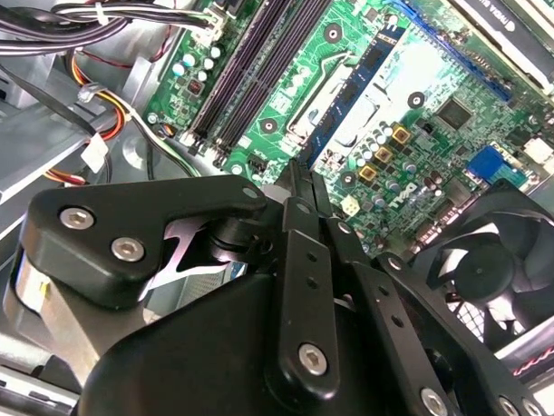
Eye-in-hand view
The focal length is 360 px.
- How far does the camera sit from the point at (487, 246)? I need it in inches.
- 8.3 inches
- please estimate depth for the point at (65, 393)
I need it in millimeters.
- 185 millimeters
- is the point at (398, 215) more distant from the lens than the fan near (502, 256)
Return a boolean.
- True
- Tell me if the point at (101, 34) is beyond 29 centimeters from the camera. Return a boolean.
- False
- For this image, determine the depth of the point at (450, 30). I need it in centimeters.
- 19.2 centimeters
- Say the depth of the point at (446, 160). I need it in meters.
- 0.277 meters
